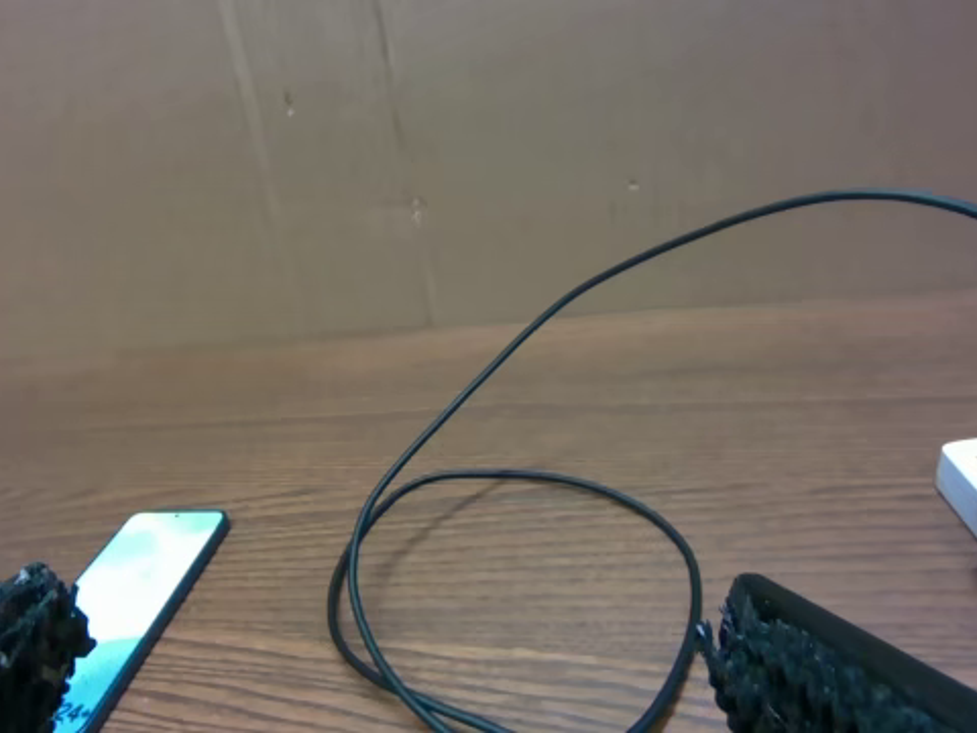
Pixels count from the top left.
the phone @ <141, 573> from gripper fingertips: 13.4 inches.
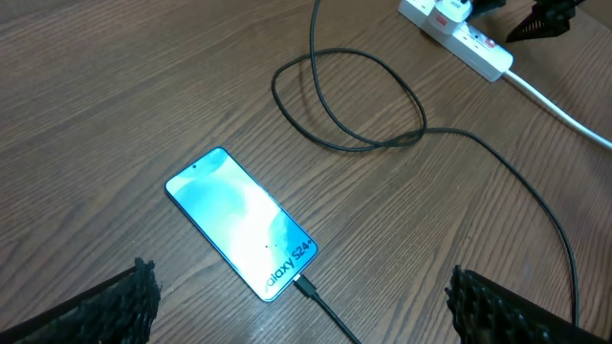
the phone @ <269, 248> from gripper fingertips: 8.5 inches.
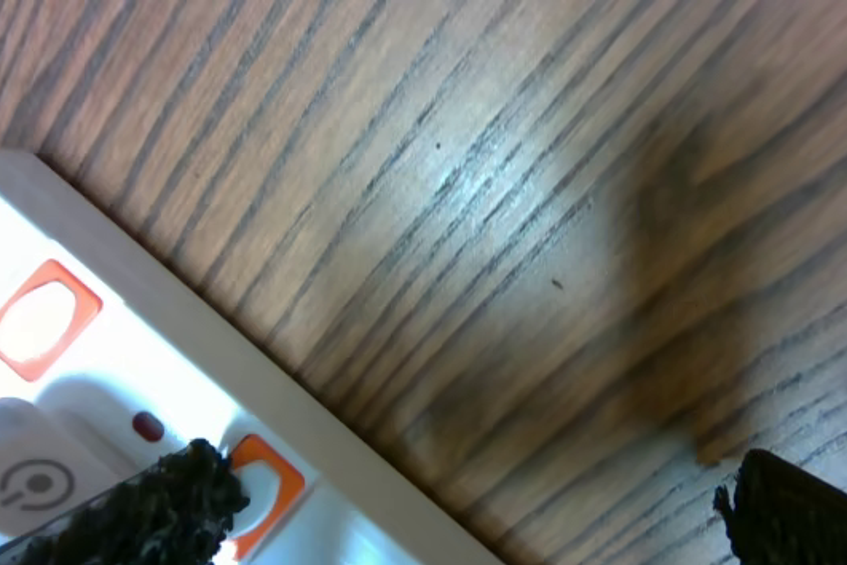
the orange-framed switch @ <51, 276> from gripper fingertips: 3.7 inches.
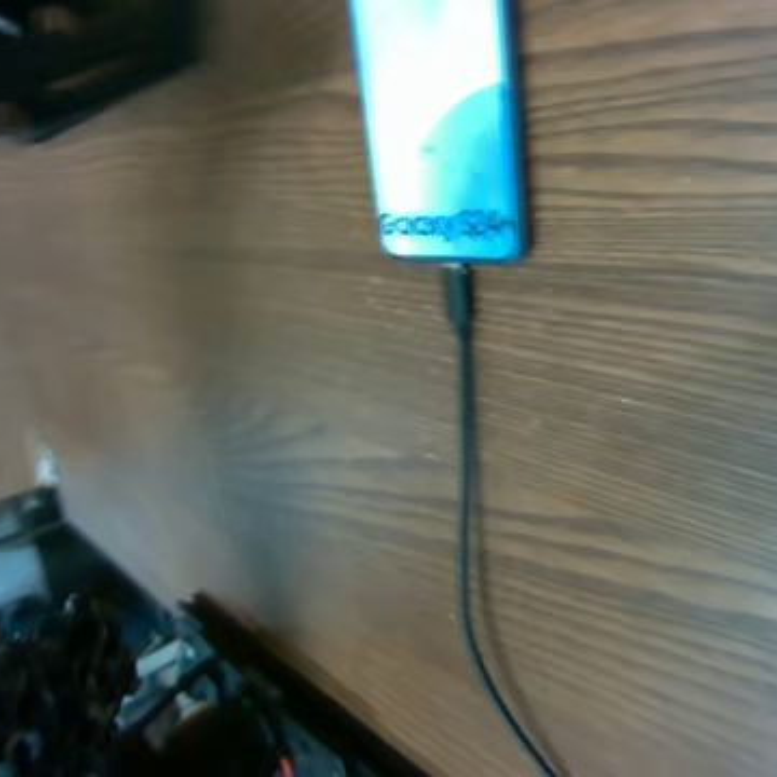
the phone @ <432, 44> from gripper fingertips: 8.0 inches.
